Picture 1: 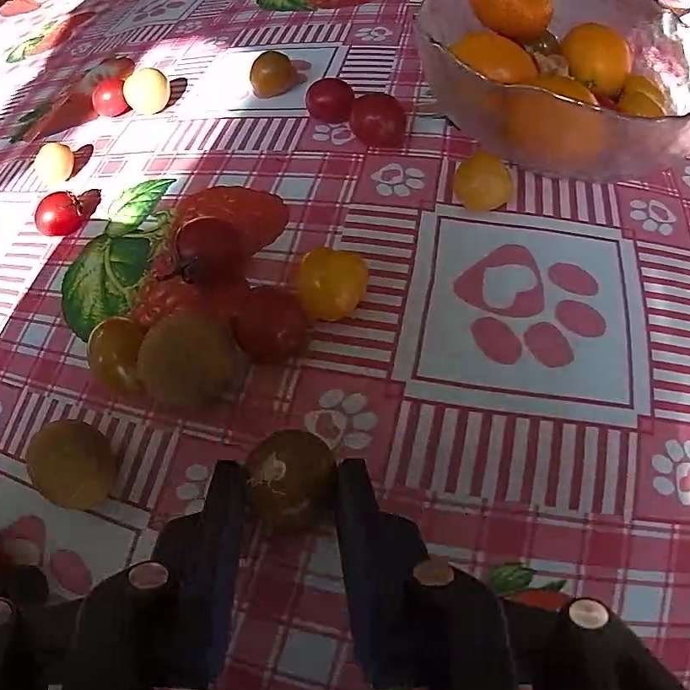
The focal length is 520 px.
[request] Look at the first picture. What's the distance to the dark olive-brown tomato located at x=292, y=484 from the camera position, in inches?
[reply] 4.5 inches
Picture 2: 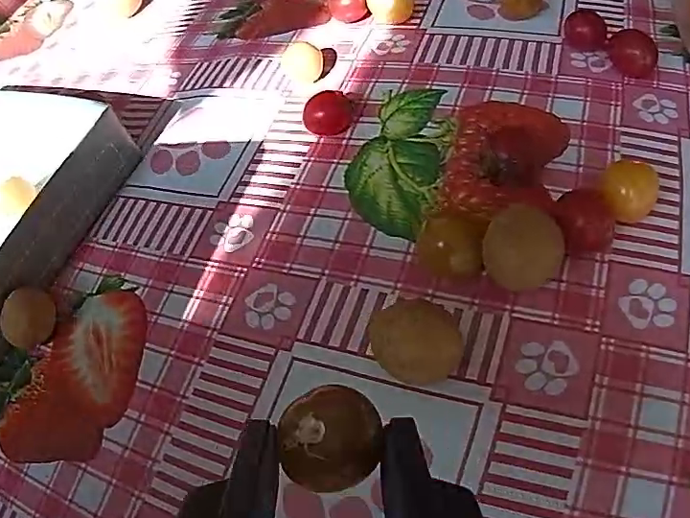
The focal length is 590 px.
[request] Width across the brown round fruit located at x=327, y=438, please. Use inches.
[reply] 0.8 inches
